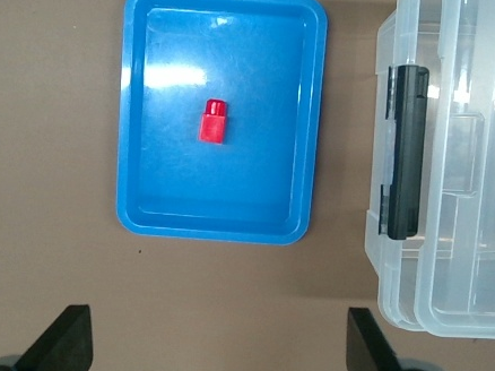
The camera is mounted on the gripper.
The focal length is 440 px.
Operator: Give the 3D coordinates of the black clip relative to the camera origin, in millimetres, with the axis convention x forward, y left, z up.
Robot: [443, -160, 16]
